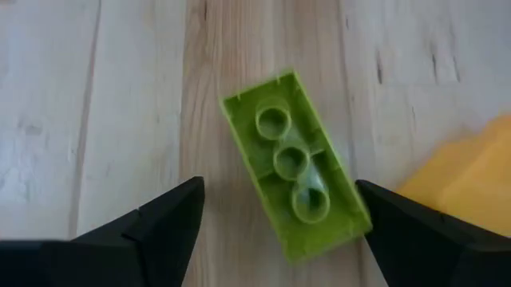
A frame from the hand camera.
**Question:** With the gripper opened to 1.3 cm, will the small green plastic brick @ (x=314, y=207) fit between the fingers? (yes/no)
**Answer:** No

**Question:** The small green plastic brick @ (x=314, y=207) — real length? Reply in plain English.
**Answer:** It's about 6.3 cm long.

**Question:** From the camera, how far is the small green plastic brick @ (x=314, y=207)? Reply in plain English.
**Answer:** 9.2 cm from the camera.

